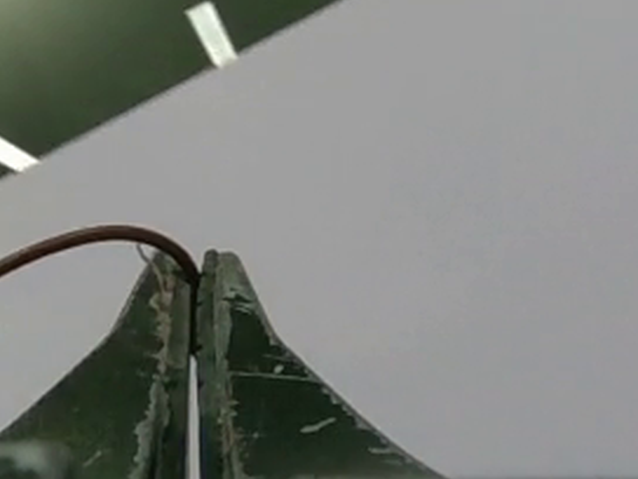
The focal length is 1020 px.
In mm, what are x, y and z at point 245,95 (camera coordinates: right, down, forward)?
(-55, -106, 736)

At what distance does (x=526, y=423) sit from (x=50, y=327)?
33.9 centimetres

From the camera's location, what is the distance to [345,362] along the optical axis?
2.330ft

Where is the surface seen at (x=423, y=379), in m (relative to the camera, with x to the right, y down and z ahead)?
(0.067, 0.092, 0.705)

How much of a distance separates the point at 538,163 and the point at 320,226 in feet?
0.508

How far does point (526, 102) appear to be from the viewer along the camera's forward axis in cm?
71.8

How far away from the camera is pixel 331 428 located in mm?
86

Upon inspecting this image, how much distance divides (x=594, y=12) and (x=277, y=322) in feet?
1.012

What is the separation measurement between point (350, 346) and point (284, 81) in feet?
0.637

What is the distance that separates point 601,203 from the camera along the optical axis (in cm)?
70.7

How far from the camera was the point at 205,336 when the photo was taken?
0.110 metres

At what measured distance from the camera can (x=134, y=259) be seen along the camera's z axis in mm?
738

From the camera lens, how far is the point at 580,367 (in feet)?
2.289

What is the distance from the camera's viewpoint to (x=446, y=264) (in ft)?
2.334

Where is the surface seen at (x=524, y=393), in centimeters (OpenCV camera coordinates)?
(13.2, 9.9, 69.9)

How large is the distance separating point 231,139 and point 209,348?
0.635 m

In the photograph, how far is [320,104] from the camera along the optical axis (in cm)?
73.0
